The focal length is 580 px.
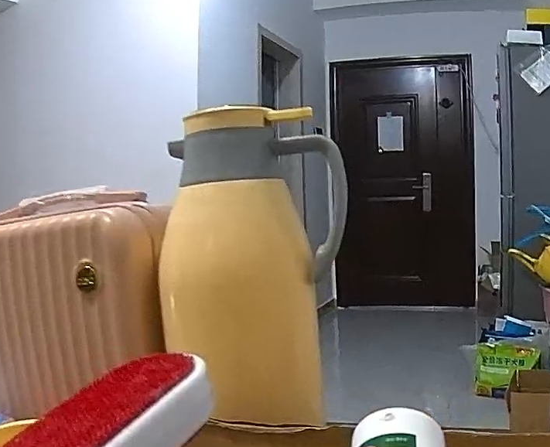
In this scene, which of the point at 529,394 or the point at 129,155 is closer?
the point at 529,394

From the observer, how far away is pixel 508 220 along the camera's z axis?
280.0 centimetres

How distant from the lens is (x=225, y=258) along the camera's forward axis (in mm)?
468

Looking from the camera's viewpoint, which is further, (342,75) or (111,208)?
(342,75)

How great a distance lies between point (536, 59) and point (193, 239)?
275.9cm

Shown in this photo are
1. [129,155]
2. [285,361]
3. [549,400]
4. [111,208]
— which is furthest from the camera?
[129,155]

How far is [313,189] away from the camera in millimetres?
4551

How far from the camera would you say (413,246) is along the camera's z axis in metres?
4.640

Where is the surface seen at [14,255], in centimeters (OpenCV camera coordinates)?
(-25.9, 1.8, 53.0)

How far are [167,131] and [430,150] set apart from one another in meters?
2.444

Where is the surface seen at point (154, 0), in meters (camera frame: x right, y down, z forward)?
(-0.690, -1.227, 2.931)

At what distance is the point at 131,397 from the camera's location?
0.675ft

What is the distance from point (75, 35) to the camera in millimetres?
3122

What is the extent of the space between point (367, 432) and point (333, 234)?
34.3 cm

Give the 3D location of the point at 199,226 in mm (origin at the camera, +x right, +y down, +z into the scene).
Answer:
(-62, 1, 479)

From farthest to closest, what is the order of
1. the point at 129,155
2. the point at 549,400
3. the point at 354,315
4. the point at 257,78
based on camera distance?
the point at 354,315
the point at 257,78
the point at 129,155
the point at 549,400

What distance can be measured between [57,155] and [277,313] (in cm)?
304.3

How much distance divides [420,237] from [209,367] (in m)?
4.323

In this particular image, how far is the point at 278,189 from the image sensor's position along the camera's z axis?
1.623 ft

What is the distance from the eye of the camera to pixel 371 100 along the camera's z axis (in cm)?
476.8

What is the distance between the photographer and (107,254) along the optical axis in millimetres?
494

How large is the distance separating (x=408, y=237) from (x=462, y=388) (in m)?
2.008

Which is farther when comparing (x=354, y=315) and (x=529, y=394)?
(x=354, y=315)
